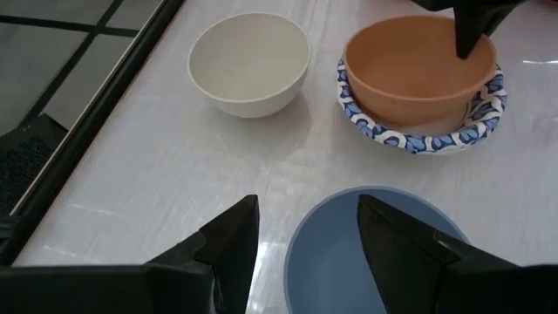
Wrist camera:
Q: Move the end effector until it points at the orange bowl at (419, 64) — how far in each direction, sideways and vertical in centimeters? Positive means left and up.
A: -16.1, +4.7
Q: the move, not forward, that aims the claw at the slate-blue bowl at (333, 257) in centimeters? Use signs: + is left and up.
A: -3.9, -12.4
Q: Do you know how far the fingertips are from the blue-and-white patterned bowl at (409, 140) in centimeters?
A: 20.8
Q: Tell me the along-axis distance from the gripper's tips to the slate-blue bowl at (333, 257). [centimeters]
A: 12.4
